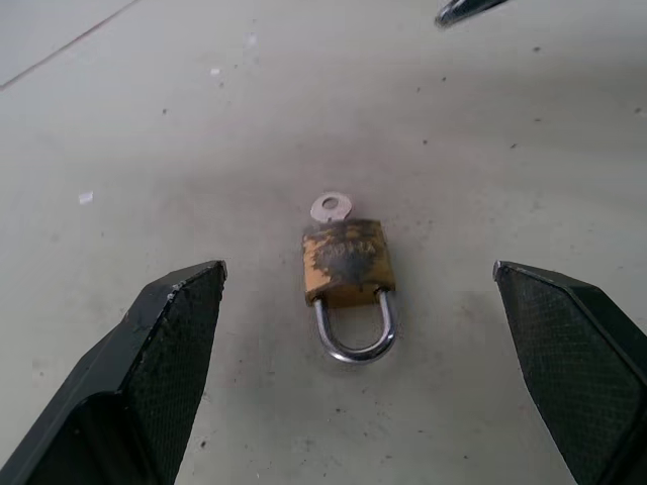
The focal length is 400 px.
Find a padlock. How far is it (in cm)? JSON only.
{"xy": [347, 263], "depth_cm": 10.5}
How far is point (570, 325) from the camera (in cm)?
7.2
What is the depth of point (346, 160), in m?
0.15
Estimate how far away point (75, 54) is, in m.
0.22
